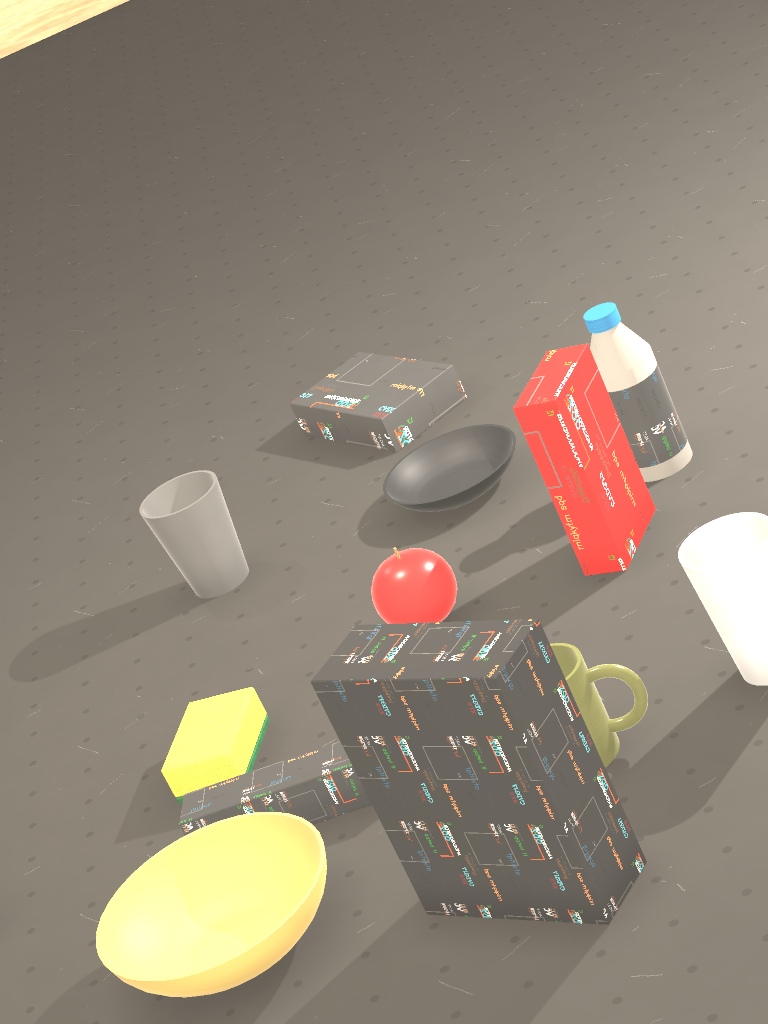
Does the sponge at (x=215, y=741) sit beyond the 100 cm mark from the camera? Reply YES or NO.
YES
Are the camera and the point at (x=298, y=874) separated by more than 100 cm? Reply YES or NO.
YES
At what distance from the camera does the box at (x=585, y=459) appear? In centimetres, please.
201 cm
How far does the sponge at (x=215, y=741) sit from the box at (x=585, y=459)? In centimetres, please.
38 cm
